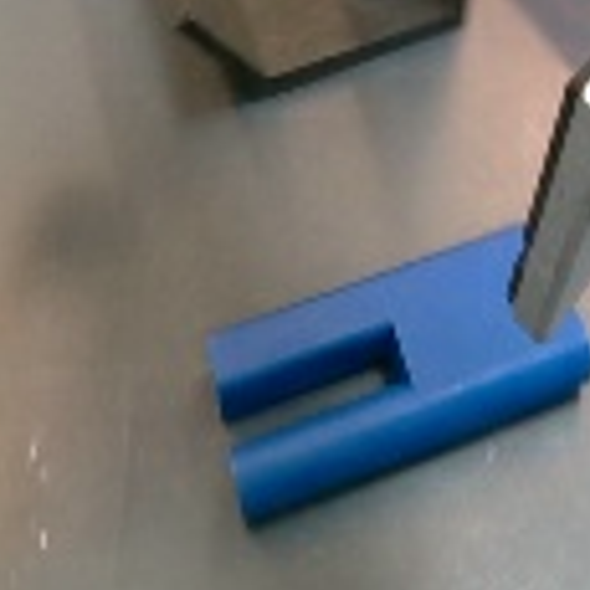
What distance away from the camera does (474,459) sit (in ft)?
0.721

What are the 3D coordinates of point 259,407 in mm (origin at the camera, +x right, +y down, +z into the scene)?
(-10, 23, 225)

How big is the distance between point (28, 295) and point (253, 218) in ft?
0.235

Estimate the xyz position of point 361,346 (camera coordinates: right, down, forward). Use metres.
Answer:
(0.018, 0.010, 0.222)

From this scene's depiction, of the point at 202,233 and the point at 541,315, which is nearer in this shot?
the point at 541,315

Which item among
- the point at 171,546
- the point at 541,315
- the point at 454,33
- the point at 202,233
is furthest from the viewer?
the point at 454,33

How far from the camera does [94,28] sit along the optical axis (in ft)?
0.968

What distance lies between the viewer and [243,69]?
0.284 meters

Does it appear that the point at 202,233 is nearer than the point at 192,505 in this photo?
No

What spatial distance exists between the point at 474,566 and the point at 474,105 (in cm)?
12.2

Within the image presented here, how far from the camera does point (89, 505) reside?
0.217 meters

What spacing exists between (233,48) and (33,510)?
0.403 ft

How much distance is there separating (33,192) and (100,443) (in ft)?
0.246

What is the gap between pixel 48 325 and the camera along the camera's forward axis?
24.1 cm

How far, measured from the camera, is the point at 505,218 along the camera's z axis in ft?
0.832

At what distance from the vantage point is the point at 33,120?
277 millimetres

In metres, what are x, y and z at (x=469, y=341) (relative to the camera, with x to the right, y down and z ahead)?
(0.047, 0.009, 0.218)

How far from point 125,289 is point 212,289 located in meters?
0.027

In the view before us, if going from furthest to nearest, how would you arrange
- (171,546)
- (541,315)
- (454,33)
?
(454,33)
(171,546)
(541,315)

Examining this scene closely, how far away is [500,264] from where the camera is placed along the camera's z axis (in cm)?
22.8

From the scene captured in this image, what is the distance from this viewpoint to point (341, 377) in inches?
8.96

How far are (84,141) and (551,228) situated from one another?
189mm
